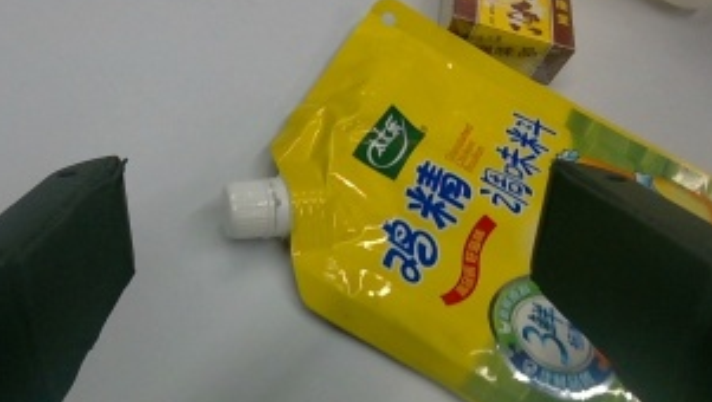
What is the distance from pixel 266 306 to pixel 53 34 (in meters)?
0.152

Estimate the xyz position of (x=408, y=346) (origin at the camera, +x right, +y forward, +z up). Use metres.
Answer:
(0.017, 0.170, -0.048)

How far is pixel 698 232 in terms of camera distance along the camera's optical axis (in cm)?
7.9

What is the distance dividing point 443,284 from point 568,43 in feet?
0.456

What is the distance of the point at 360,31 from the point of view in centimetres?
23.7

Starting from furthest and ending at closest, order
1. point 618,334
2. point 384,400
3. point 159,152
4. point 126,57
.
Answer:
point 126,57
point 159,152
point 384,400
point 618,334

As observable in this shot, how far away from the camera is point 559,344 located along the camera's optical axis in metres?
0.174

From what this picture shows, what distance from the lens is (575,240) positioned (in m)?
0.095

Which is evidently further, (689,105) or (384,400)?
(689,105)

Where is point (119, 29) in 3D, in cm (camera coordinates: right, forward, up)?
(-10.6, 22.0, 7.7)

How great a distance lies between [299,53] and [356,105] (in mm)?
48

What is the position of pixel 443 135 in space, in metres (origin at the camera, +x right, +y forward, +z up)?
(0.035, 0.214, 0.026)

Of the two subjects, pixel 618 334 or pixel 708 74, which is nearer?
pixel 618 334

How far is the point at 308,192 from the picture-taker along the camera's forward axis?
182 millimetres

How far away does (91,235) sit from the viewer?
80 mm

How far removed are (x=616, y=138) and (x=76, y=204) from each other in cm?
22.6

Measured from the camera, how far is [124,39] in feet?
0.714

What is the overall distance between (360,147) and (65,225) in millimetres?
138

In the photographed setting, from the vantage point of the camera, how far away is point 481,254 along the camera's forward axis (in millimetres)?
189

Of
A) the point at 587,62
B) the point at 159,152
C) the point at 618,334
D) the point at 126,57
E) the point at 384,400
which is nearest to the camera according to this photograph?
the point at 618,334

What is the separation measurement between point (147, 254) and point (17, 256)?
11.3 centimetres

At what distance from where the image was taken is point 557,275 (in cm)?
9.9

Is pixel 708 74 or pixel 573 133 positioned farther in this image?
pixel 708 74
